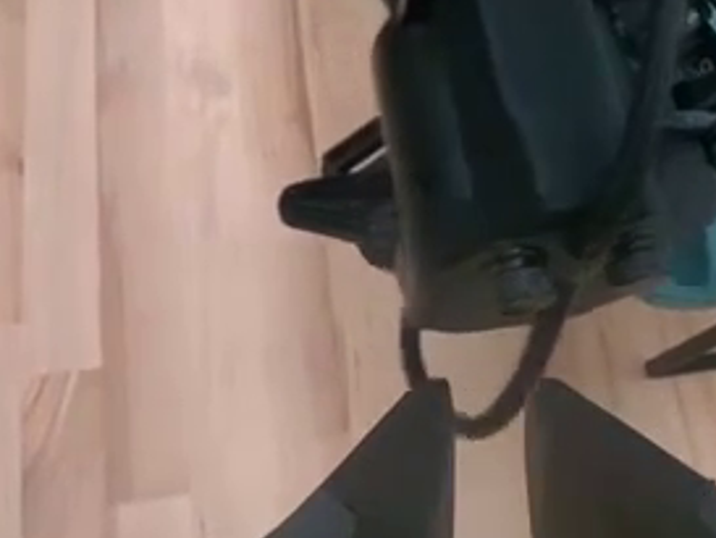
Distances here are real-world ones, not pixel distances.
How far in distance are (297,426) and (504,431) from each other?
12.2cm

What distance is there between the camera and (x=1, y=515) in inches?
19.16

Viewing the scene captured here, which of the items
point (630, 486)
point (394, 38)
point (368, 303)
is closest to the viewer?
point (630, 486)

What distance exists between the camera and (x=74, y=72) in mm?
581

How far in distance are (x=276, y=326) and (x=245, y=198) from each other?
88 mm

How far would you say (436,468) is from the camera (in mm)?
79

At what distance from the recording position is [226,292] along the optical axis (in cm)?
53.0

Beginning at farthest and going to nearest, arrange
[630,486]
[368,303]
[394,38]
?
[368,303] > [394,38] > [630,486]

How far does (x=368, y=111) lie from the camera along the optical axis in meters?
0.571

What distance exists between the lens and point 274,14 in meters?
0.598

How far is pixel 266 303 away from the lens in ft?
1.732

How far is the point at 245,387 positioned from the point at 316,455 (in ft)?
0.192

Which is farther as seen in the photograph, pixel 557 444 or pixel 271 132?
pixel 271 132

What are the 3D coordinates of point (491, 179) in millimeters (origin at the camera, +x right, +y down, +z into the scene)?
(28, -18, 172)

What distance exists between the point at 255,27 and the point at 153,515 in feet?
1.072

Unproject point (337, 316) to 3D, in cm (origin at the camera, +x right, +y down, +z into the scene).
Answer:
(-1.2, 2.9, 52.5)

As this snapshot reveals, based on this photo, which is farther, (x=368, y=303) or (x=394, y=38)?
(x=368, y=303)

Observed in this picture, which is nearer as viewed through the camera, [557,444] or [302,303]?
[557,444]

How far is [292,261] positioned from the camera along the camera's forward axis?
0.537m

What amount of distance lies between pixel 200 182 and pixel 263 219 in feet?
0.158

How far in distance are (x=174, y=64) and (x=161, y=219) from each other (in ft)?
0.372

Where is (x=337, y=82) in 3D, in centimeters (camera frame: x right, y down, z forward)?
(-1.3, -12.7, 58.0)

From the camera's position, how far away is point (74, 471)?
49.5cm
